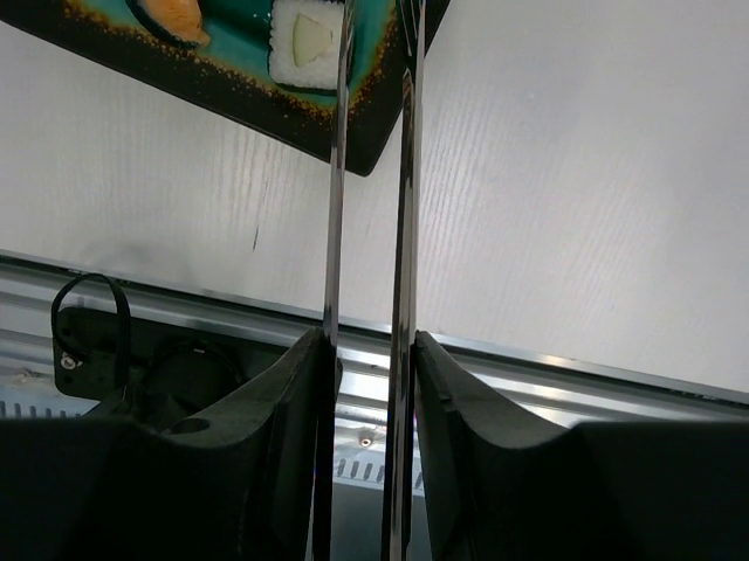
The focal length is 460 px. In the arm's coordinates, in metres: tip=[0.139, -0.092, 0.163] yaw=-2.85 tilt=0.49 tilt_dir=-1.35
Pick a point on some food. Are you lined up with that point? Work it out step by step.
Food: pixel (306, 26)
Spot straight below the gripper: (364, 226)
Error right in the picture: about -0.029 m
Error up in the picture: about 0.108 m
Picture right, in the arm's axes = (cos(yaw), sin(yaw)) = (cos(-2.85), sin(-2.85)) = (-0.958, -0.287)
Picture up, in the arm's axes = (-sin(yaw), cos(yaw)) = (0.287, -0.958)
Move = error right * picture right + error up * picture up = -0.029 * (-0.958, -0.287) + 0.108 * (0.287, -0.958) = (0.059, -0.095) m
Target = tip + move = (0.139, -0.092) + (0.059, -0.095) = (0.198, -0.187) m
Distance to move = sqrt(0.059^2 + (-0.095)^2) = 0.112 m
Lined up (within 0.02 m)? 0.112 >= 0.02, so no
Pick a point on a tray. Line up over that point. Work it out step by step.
Tray: pixel (222, 76)
Spot straight below the gripper: (364, 226)
Error right in the picture: about -0.075 m
Error up in the picture: about 0.086 m
Picture right, in the arm's axes = (cos(yaw), sin(yaw)) = (cos(-2.85), sin(-2.85)) = (-0.958, -0.287)
Picture up, in the arm's axes = (-sin(yaw), cos(yaw)) = (0.287, -0.958)
Move = error right * picture right + error up * picture up = -0.075 * (-0.958, -0.287) + 0.086 * (0.287, -0.958) = (0.097, -0.061) m
Target = tip + move = (0.139, -0.092) + (0.097, -0.061) = (0.236, -0.153) m
Distance to move = sqrt(0.097^2 + (-0.061)^2) = 0.115 m
Lined up already (within 0.02 m)? 0.115 >= 0.02, so no
